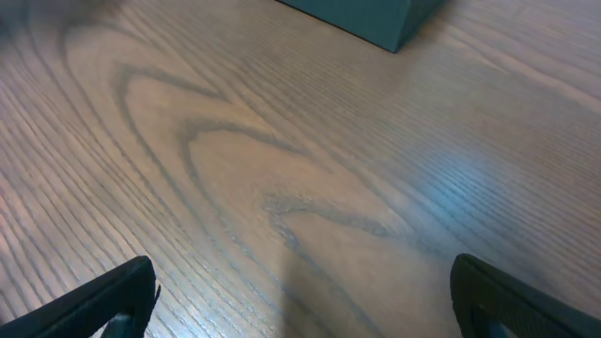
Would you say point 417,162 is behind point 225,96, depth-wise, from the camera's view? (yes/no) no
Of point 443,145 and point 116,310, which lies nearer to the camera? Point 116,310, it seems.
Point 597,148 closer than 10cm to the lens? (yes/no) no
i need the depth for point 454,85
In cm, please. Point 454,85 sits about 25.8cm away.
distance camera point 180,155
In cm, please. Roughly 22.8cm.
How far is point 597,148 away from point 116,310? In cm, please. Just about 31.0cm.
